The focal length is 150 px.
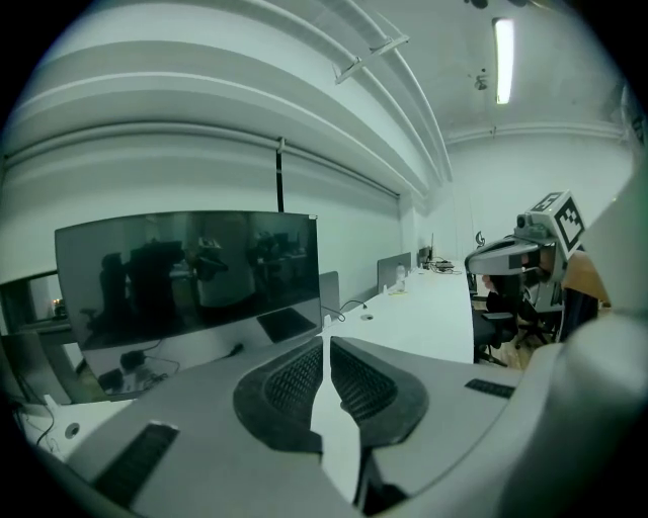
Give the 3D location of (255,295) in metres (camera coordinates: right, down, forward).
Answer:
(-0.159, 0.080, 0.324)

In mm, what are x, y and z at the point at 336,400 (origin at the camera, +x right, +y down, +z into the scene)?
(27, 351, 304)

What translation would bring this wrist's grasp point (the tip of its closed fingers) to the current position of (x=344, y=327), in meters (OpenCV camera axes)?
(0.078, 0.251, 0.551)

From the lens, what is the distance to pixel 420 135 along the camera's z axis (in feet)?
6.620

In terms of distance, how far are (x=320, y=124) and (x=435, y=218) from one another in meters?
2.648

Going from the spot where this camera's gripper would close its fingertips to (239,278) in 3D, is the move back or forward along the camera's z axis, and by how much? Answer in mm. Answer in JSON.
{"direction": "forward", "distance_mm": 190}

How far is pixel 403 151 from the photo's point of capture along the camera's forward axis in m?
1.452

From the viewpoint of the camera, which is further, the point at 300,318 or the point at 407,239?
the point at 407,239

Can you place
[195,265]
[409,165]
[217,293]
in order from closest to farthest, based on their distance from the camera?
[195,265], [217,293], [409,165]

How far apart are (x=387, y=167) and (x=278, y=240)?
58.69 inches

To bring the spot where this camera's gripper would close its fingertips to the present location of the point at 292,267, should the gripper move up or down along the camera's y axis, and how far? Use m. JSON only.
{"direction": "up", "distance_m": 0.035}

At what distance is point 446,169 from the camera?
1494 millimetres

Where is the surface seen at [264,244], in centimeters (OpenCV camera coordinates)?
(-14.0, -3.8, 33.7)

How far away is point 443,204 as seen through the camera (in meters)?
2.279

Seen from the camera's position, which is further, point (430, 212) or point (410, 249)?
point (430, 212)

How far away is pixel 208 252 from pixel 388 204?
1961mm

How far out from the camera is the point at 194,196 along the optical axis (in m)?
0.527

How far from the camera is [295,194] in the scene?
89.0 cm

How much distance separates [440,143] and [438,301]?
1446 millimetres

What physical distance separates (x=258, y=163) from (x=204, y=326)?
83.7 cm

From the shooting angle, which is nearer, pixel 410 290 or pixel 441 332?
pixel 441 332

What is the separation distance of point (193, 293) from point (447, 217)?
3282 millimetres

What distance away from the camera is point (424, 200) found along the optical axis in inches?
96.89

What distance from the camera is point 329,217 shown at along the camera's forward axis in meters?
1.083

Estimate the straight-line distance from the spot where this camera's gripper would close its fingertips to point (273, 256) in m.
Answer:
0.283

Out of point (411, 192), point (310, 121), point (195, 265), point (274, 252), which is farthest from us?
point (411, 192)

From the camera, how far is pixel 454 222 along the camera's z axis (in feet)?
7.231
